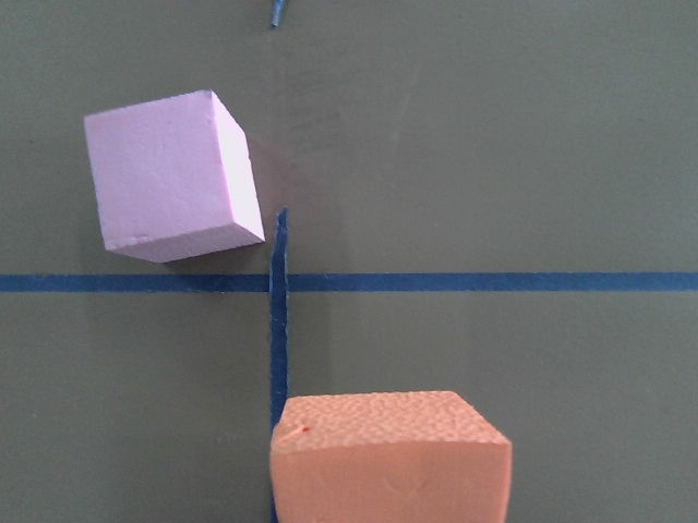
> Taking depth into account, what's the distance between pixel 447,143 and pixel 338,117? [centimetres]
6.3 cm
> Estimate, in the real 3D scene, the distance from pixel 9,118 to pixel 107,50. [centimetres]
7.0 cm
> What's the z-distance of pixel 107,50 from the camera? [centimetres]
29.5 cm
